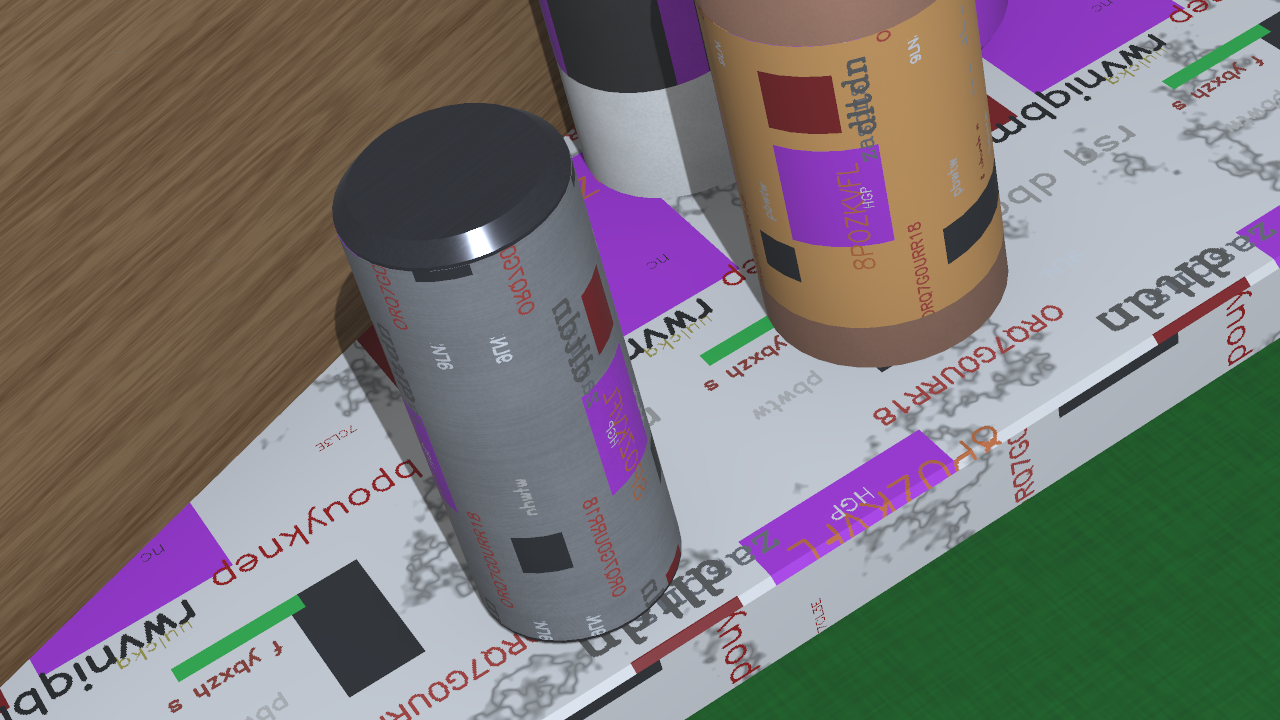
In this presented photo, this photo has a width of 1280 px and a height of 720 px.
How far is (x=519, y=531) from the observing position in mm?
535

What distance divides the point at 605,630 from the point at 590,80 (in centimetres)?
17.5

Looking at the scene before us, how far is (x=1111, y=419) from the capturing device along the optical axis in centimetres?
60.9

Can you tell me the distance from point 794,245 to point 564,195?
0.119 meters

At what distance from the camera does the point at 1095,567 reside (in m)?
1.353

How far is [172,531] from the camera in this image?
624 mm

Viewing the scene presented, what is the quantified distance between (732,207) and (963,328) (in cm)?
9.2

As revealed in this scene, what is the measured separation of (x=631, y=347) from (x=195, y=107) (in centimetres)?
13.7

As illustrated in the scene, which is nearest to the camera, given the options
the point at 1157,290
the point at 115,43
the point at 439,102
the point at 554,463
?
the point at 554,463

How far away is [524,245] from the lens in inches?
18.91

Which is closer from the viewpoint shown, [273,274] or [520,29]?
[273,274]

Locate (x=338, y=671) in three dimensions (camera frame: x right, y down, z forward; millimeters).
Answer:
(-76, 78, 577)

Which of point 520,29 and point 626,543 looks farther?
point 520,29

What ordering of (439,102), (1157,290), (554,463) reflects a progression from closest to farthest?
(554,463) < (1157,290) < (439,102)

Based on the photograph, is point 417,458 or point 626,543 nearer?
point 626,543

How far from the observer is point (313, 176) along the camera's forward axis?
2.064 ft

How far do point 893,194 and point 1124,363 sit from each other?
8.0cm

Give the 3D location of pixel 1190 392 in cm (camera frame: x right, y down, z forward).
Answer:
(14.9, 0.9, 62.2)

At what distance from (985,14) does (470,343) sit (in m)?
0.260

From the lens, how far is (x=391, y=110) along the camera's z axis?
64.6 centimetres

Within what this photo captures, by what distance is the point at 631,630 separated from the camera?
567mm

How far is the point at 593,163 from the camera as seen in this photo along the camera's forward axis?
689 mm

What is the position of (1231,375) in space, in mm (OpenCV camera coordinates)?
(370, 10, 1439)
